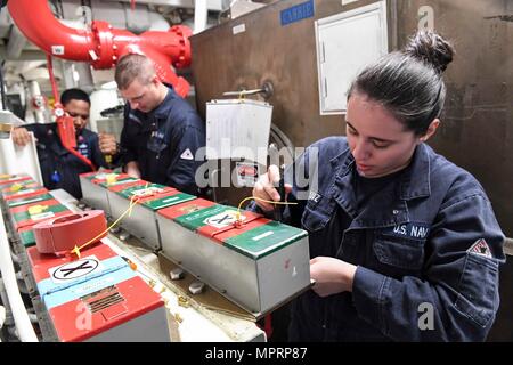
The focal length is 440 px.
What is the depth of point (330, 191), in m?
1.00
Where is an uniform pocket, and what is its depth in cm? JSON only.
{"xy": [479, 289], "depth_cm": 78.6}
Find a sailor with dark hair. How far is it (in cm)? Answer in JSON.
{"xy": [392, 216], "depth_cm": 89.2}
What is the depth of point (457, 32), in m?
1.08
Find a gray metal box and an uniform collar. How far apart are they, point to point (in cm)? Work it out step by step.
Gray metal box: pixel (241, 257), depth ≈ 76.5 cm
Uniform collar: pixel (408, 177), depth ≈ 89.2 cm
Difference in the image plane ≈ 36.4 cm
Depth difference = 89.2 - 76.5 = 12.7 cm
Straight-line distance = sqrt(difference in the image plane^2 + depth difference^2) = sqrt(36.4^2 + 12.7^2) = 38.6 cm
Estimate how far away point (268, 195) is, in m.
0.97
